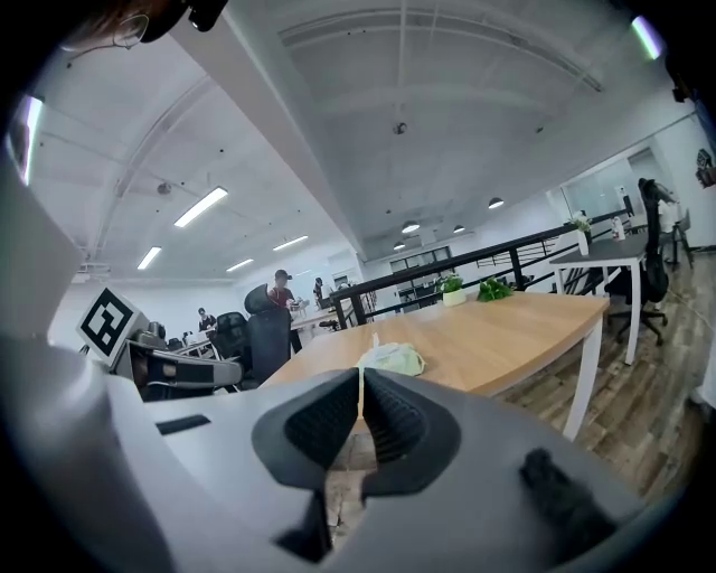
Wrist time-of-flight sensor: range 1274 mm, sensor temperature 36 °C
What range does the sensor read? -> The time-of-flight sensor reads 1274 mm.
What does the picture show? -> A fisheye view past black gripper fingers shows a pale, crumpled item and green plants on a wooden table, with people, chairs and desks in the office behind.
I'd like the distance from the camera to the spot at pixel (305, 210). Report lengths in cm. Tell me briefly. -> Somewhere near 488 centimeters.
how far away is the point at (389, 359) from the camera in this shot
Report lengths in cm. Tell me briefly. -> Close to 38 centimeters.
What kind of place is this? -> An open-plan office
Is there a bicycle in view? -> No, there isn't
